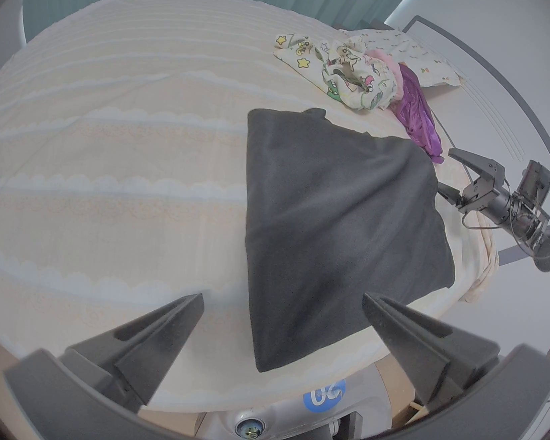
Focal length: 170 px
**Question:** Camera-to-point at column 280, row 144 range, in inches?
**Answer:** 5.3

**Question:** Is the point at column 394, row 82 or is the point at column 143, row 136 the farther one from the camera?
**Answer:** point at column 394, row 82

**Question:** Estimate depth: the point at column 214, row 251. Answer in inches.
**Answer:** 4.6

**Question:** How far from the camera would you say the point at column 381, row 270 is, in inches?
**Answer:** 5.4

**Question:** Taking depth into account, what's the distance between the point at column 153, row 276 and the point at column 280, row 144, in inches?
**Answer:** 5.3

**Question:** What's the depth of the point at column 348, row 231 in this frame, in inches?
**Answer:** 5.2

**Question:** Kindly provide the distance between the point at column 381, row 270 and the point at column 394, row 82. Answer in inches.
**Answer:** 15.2

